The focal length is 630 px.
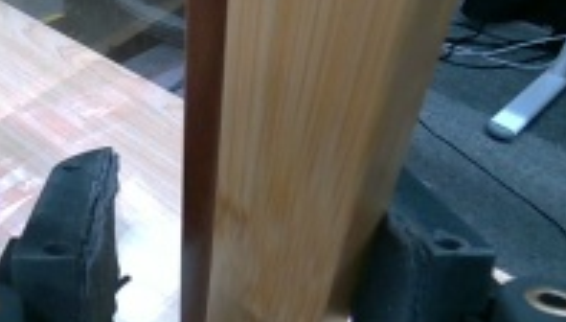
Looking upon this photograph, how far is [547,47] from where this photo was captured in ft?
6.54

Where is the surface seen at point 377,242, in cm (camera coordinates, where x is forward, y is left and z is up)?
(8.5, -1.2, -1.1)

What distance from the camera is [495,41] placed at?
2.00 meters

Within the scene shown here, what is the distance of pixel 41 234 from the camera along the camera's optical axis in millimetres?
74

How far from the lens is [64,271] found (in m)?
0.07

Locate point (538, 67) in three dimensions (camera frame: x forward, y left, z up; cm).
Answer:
(192.3, -70.9, 26.6)

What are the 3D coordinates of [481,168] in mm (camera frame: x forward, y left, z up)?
(1543, -444, -16)

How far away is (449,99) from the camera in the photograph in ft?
5.74

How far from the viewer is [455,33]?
201.8 cm

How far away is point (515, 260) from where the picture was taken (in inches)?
52.65

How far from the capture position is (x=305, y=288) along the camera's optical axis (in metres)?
0.08

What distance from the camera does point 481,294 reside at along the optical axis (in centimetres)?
7.8
